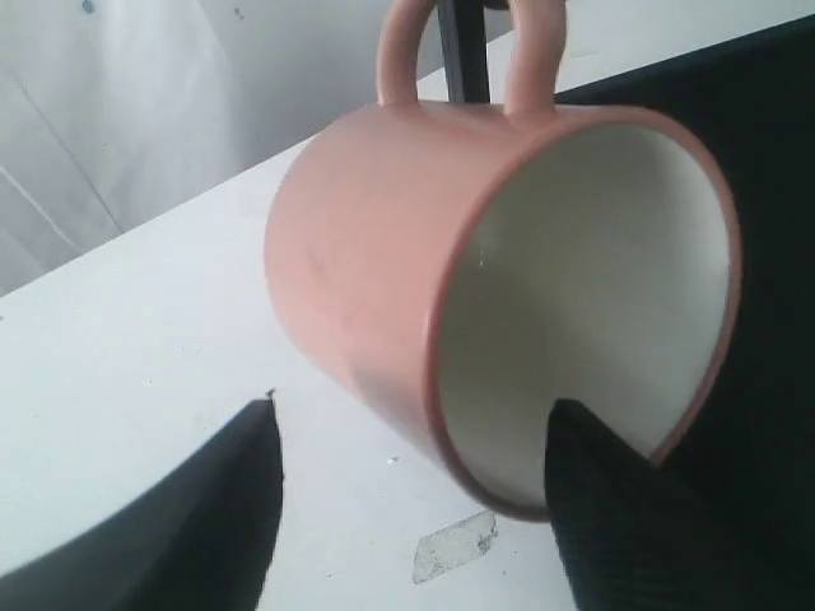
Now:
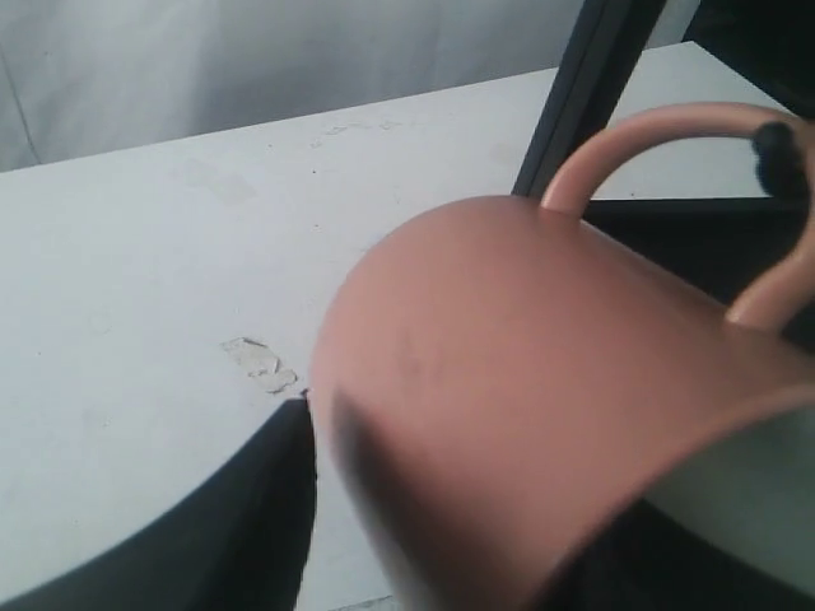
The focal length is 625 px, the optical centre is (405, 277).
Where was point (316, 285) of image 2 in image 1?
hidden
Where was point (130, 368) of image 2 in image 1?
[228, 373]
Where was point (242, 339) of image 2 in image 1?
hidden
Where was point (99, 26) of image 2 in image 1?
[139, 107]
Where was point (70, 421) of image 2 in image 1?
[191, 425]
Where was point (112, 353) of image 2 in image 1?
[212, 365]
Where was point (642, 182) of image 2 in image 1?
hidden
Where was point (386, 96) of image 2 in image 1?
hidden
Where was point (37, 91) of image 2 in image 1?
[108, 177]
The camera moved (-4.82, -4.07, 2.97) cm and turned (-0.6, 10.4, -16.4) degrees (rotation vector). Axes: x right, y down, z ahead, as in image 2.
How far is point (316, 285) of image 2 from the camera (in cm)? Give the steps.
In image 1: hidden, so can't triangulate
Depth by eye ~ 44.1 cm
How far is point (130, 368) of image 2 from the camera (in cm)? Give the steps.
In image 1: (228, 373)
Lens distortion: small
Without the rotation = (228, 373) rotated by (0.6, -10.4, 16.4) degrees = (78, 299)
Disparity in y = 299 - 368 = -69 px
Pixels from centre = 299 - 277 = 22 px
Depth = (focal length * move down - pixels from centre * move ahead) / disparity = (625 * (-4.07) - 22 * 2.97) / (-69) = (-2543.75 - 65.34) / (-69) = -2609.09 / (-69) = 37.8 cm
